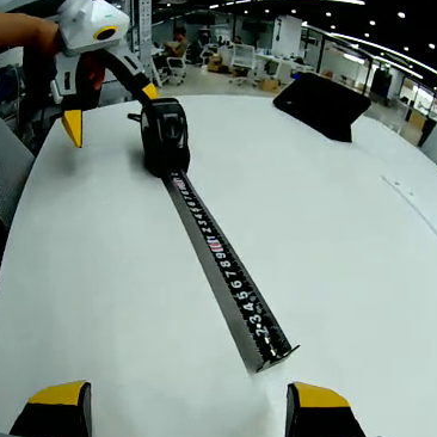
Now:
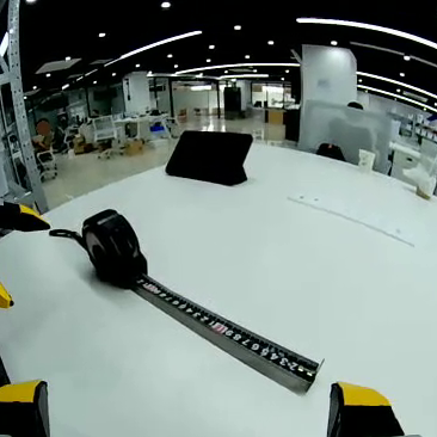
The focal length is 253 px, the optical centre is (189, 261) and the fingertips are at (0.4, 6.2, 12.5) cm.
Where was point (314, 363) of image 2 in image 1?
[286, 344]
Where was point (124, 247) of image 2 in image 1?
[167, 134]
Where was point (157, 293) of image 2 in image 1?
[181, 189]
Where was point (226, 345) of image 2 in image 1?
[208, 267]
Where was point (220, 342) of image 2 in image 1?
[205, 261]
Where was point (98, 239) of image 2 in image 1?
[147, 119]
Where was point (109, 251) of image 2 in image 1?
[152, 132]
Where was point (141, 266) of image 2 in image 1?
[182, 161]
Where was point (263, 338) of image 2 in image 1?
[251, 280]
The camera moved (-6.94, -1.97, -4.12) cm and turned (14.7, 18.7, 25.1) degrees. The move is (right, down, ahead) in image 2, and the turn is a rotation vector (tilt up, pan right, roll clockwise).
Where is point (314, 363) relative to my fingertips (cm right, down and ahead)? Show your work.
Same point in image 1: (286, 344)
Lens distortion: too large to triangulate
Depth by eye ~ 19.0 cm
Right of the camera ~ 10.9 cm
Down from the camera ~ 9.0 cm
From the fingertips = (right, down, depth) - fingertips = (10.9, 9.0, 19.0) - (0.4, 6.2, 12.5) = (10.5, 2.8, 6.5) cm
Between the fingers? no
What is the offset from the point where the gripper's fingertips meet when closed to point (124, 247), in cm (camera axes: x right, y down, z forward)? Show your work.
Same point in image 1: (167, 134)
Lens distortion: significant, but it mostly cancels in the depth
Corrected for the turn = (167, 134) rotated by (-14.7, -18.7, -25.1) degrees = (45, 236)
Disparity in x = 45 - 124 = -79 px
Pixels from centre = 45 - 189 = -144 px
Depth = (focal length * move right - pixels from centre * move ahead) / disparity = (253 * (-6.94) - (-144) * (-4.12)) / (-79) = (-1755.82 - 593.28) / (-79) = -2349.1 / (-79) = 29.7 cm
Right of the camera ~ -7.8 cm
Down from the camera ~ -1.7 cm
From the fingertips = (right, down, depth) - fingertips = (-7.8, -1.7, 29.7) - (0.4, 6.2, 12.5) = (-8.2, -7.9, 17.2) cm
Between the fingers? no
